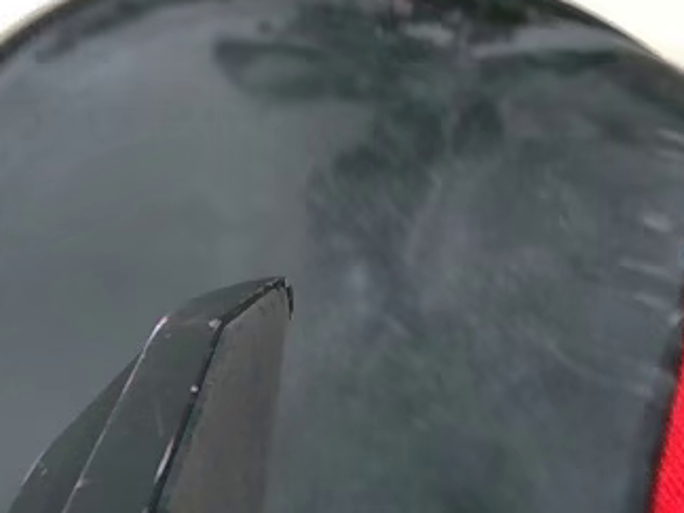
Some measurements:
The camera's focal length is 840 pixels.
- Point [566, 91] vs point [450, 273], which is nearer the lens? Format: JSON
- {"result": "point [450, 273]"}
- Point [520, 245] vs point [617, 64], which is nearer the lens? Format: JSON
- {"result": "point [520, 245]"}
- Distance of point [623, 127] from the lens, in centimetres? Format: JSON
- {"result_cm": 18}
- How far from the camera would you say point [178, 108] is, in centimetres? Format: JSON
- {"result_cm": 19}
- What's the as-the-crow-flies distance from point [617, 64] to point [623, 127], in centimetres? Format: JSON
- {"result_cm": 2}
